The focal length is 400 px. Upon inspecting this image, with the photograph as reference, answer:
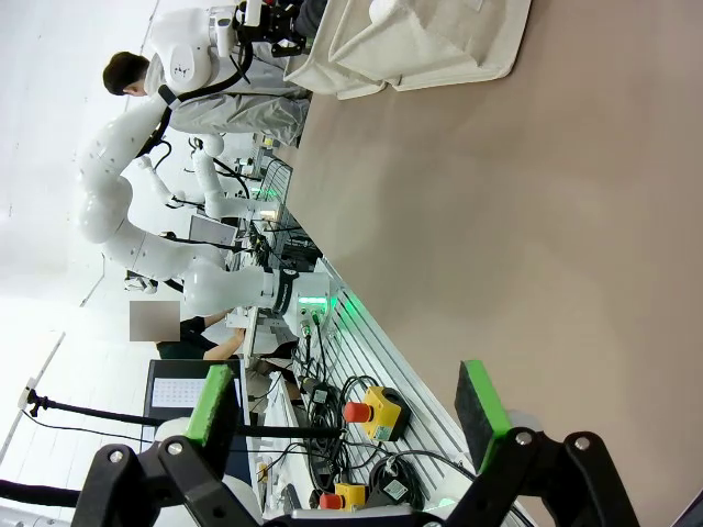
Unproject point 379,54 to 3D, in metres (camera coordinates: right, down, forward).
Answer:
(0.030, -0.244, 0.403)

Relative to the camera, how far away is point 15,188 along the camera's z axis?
129.42 inches

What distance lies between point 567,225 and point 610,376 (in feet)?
0.38

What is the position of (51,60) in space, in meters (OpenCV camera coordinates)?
(-3.334, -2.326, 3.032)

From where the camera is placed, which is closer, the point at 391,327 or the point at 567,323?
the point at 567,323

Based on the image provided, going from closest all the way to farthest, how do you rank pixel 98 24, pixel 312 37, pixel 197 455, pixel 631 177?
pixel 197 455 < pixel 631 177 < pixel 312 37 < pixel 98 24

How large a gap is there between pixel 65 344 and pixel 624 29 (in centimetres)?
439.6

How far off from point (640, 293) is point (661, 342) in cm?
3.4

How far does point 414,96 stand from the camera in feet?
1.71

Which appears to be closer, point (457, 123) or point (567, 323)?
point (567, 323)

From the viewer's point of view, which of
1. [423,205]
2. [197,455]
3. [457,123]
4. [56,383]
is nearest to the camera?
[197,455]

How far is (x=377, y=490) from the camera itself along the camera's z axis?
0.63 m

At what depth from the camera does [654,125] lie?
197 mm

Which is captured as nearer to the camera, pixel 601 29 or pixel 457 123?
pixel 601 29

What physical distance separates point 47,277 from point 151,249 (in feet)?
13.96

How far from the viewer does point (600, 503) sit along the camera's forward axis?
0.217 feet

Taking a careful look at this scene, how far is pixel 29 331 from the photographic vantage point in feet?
10.21

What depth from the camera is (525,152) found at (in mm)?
315

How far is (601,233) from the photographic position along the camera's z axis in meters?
0.24

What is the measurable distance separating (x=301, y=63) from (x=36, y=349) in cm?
387.6

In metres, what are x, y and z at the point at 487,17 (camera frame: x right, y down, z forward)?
(0.130, -0.245, 0.313)

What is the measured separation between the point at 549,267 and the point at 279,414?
1185mm

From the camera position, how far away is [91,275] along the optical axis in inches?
156.42
